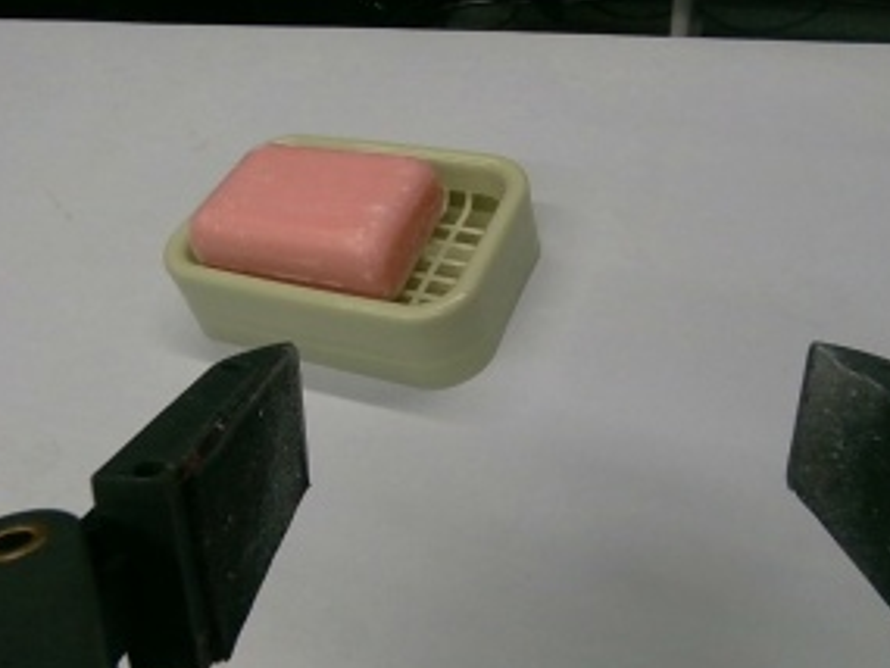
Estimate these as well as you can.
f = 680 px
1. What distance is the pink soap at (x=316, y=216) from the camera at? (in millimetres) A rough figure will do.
222 millimeters.
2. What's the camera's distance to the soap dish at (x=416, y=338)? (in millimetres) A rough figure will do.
211 millimeters.
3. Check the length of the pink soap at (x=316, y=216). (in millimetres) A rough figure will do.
79 millimeters.
